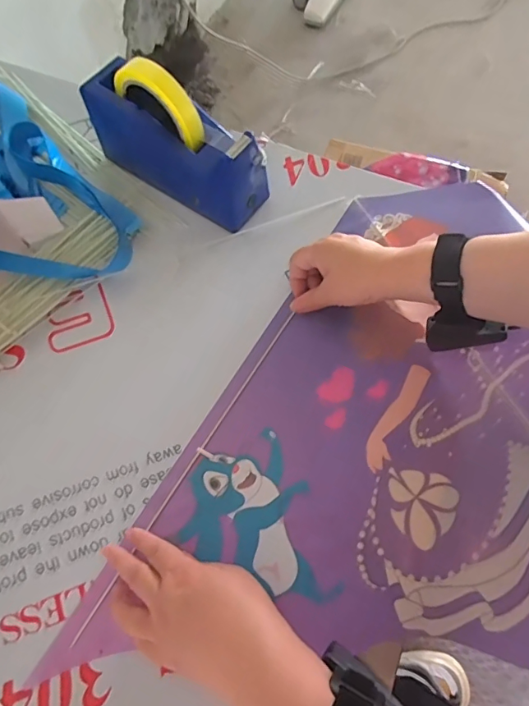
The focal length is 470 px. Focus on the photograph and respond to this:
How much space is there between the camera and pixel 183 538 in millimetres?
416

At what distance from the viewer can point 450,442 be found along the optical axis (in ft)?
1.433

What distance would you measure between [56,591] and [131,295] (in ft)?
0.979

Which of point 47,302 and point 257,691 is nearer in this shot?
point 257,691

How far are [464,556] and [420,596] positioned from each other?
53mm

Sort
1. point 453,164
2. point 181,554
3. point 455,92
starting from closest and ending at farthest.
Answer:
point 181,554, point 453,164, point 455,92

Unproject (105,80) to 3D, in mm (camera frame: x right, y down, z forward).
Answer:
(-165, -285, 515)

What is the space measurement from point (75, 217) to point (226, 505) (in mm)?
373

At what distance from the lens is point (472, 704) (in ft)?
2.282

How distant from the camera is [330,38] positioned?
1345mm

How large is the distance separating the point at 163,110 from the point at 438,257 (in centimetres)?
31.3

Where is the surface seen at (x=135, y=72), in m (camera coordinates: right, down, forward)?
(-0.124, -0.273, 0.478)

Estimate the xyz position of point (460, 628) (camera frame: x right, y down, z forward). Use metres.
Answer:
(0.162, 0.229, 0.377)

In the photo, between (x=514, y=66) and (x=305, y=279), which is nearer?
(x=305, y=279)

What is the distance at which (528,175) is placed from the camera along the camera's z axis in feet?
3.613

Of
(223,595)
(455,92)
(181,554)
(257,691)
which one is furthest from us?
(455,92)

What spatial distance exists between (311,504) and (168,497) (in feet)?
0.426

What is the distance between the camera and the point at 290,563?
0.403m

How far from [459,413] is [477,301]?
0.387 feet

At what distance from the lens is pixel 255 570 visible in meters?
0.404

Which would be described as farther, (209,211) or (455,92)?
(455,92)

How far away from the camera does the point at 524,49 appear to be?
48.97 inches

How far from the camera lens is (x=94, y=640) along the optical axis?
38.7 centimetres
